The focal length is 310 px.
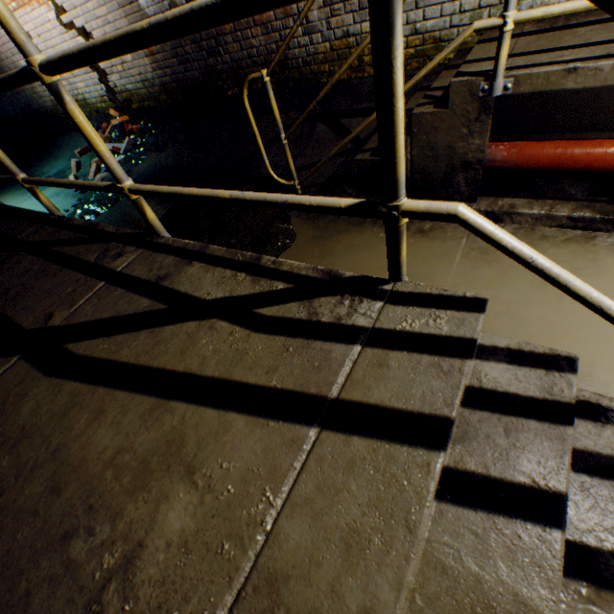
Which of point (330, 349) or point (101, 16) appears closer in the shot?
point (330, 349)

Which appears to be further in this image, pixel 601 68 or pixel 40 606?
pixel 601 68

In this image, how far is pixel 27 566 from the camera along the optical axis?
71cm

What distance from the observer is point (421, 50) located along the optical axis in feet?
9.98

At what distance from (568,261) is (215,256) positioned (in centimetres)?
227

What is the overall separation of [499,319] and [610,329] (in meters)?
0.53

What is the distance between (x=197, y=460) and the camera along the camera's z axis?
772 mm

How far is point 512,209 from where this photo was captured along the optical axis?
7.64ft

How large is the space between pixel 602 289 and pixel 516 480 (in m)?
1.81

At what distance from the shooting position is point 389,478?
0.64 m

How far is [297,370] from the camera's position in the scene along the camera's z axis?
87 centimetres

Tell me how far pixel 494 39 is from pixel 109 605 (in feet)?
11.8

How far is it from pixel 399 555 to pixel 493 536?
27cm

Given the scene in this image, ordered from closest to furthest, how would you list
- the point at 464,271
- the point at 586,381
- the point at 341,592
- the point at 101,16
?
the point at 341,592 → the point at 586,381 → the point at 464,271 → the point at 101,16

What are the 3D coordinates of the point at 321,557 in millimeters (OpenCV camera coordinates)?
(28, 479, 586)

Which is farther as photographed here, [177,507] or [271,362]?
[271,362]

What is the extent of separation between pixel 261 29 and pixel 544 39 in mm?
3028

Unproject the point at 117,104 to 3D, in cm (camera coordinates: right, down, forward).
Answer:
(-358, -383, 579)

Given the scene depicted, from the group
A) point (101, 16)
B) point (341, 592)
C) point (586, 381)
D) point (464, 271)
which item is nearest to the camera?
point (341, 592)

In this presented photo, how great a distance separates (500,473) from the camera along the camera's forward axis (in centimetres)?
74

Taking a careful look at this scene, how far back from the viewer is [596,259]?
2012mm

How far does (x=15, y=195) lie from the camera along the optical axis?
261 inches

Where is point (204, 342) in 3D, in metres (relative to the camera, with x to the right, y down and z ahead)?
(-0.34, 0.12, 1.03)
